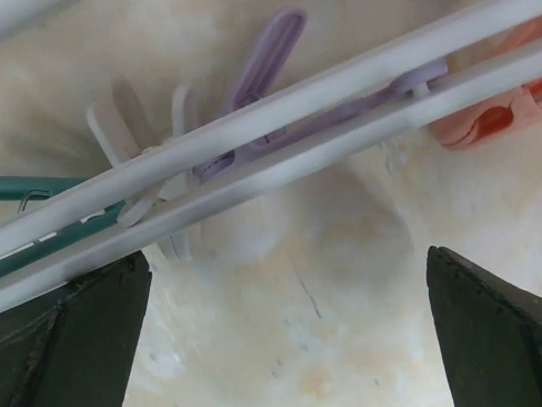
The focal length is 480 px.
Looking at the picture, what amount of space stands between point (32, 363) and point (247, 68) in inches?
3.78

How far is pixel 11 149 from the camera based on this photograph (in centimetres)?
15.8

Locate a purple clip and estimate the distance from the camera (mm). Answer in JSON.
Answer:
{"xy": [269, 48], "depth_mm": 141}

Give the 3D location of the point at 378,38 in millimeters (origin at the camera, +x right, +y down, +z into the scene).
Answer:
(32, -50, 143)

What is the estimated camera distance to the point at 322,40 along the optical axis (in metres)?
0.144

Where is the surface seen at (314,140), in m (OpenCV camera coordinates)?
(0.010, -0.014, 0.106)

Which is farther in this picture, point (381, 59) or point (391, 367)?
point (391, 367)

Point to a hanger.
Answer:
(252,122)

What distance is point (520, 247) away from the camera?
0.159m

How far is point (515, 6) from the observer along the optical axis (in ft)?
0.306

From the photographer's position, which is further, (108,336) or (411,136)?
(411,136)

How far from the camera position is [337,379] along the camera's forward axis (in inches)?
6.92

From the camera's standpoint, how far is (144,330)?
0.174 meters

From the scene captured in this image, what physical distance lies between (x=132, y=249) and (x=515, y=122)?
0.116 m

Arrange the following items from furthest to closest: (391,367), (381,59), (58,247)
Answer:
(391,367), (58,247), (381,59)

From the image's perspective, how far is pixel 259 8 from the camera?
0.142 metres

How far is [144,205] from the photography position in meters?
0.110

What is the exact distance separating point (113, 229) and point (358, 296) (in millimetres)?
90

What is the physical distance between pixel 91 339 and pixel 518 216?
133mm
